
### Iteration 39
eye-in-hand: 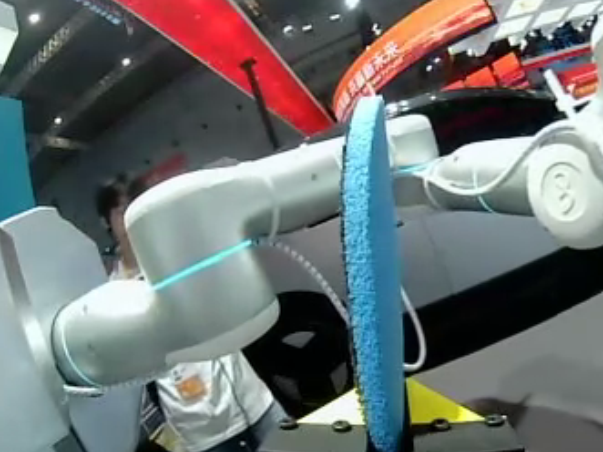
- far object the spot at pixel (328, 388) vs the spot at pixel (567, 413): the spot at pixel (328, 388)
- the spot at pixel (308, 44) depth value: 6.3 m

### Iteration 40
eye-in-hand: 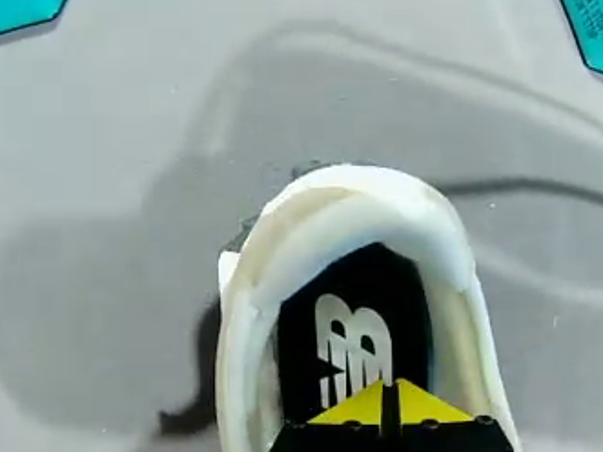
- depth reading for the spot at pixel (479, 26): 0.2 m

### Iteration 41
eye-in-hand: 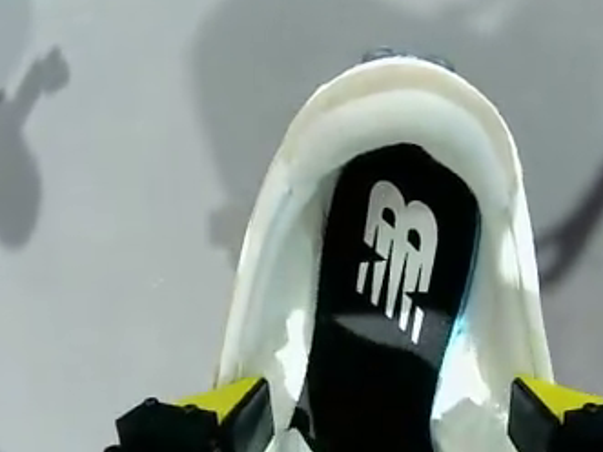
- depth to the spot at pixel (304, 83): 0.2 m
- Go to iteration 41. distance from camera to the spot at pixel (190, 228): 0.2 m

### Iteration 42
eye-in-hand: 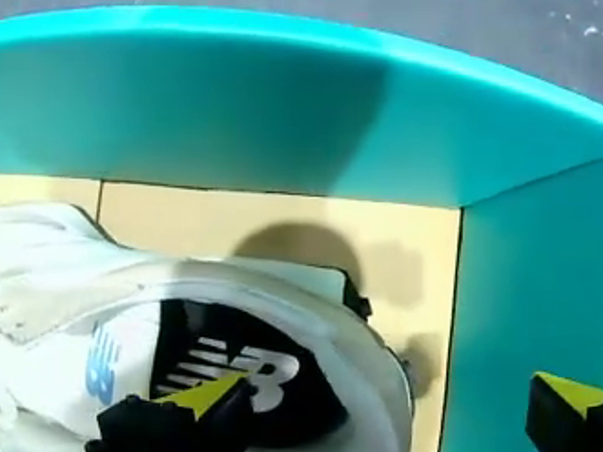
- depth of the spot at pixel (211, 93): 0.1 m
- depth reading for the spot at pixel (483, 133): 0.1 m
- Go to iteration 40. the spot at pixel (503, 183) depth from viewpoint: 0.2 m
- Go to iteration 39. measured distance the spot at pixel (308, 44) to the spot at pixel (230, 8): 1.7 m
